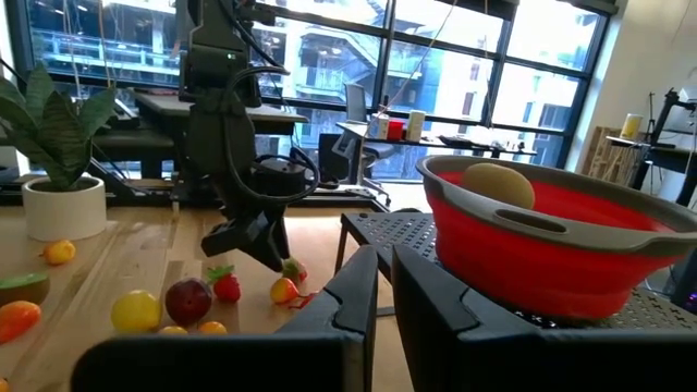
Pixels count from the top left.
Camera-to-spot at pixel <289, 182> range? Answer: About 41.2 cm.
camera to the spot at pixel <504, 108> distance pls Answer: About 404.4 cm.
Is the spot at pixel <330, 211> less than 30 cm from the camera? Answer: No.
